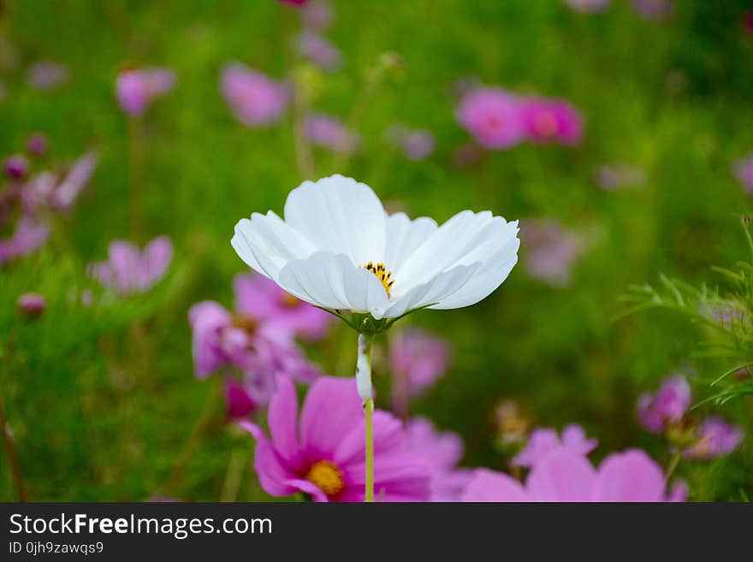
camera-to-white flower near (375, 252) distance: 14 inches
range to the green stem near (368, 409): 11 inches
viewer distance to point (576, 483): 14 inches
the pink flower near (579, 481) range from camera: 14 inches
